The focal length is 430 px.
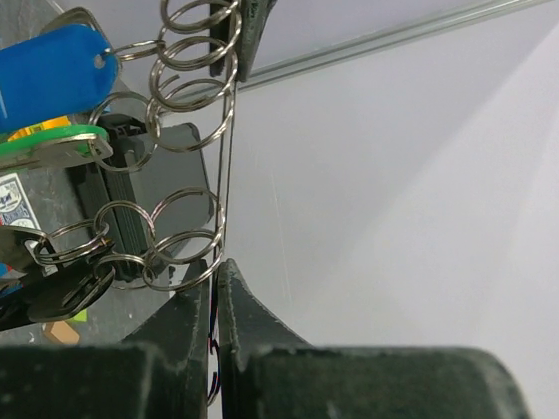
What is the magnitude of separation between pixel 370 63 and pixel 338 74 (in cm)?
6.8

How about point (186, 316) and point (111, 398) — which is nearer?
point (111, 398)

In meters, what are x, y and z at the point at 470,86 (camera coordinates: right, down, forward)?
(0.360, -0.235, 0.885)

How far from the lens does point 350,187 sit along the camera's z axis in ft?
2.876

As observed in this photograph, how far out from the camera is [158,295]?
79.6cm

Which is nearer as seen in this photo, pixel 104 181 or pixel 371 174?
pixel 104 181

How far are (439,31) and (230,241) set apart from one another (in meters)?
0.603

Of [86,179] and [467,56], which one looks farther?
[467,56]

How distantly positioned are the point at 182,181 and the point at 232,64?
25.28 inches

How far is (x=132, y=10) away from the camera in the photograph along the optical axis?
0.770 meters

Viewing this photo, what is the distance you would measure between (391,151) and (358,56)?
0.758 ft

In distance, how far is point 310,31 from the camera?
90.1 cm

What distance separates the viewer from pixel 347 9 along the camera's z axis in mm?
865

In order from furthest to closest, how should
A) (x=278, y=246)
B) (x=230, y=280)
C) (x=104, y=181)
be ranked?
(x=278, y=246) → (x=104, y=181) → (x=230, y=280)

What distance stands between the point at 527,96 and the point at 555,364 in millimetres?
466

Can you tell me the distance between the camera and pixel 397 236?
82.9 cm

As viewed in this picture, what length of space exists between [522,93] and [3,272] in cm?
89.6

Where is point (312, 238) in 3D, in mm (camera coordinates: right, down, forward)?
(61, 57, 860)

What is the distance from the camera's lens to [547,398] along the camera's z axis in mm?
702

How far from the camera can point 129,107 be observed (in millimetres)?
838

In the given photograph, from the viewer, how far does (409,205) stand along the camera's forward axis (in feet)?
2.763

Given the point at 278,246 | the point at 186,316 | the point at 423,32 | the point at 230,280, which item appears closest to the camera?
the point at 186,316

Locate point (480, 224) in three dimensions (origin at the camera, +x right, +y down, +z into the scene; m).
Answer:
(0.346, 0.027, 0.807)
